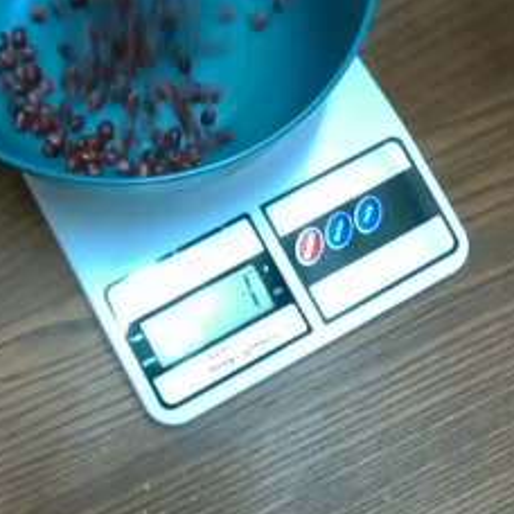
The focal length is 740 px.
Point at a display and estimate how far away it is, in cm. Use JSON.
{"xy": [228, 303], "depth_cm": 29.9}
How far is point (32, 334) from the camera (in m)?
0.312
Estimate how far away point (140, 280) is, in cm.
29.8
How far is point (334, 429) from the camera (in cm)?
30.4
